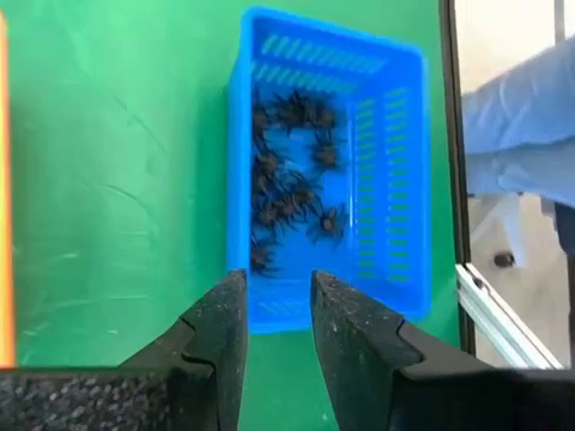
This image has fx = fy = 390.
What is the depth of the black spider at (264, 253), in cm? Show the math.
True size ~ 2.2 cm
Edge pixels: (264, 240), (264, 275)
Size in pixels = 275 - 240 = 35 px
Distance from the camera = focal length * true size / size in pixels = 390 * 2.2 / 35 = 24.5 cm
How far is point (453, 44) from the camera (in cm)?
30.8
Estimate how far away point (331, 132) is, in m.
0.256
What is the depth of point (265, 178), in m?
0.236
